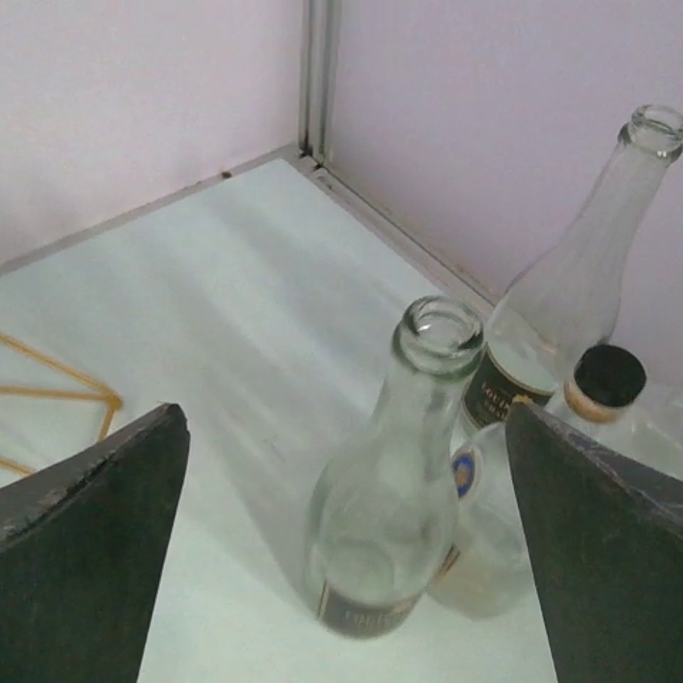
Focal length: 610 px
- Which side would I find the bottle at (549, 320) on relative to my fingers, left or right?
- Right
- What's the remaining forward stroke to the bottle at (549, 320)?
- Around 18.2 cm
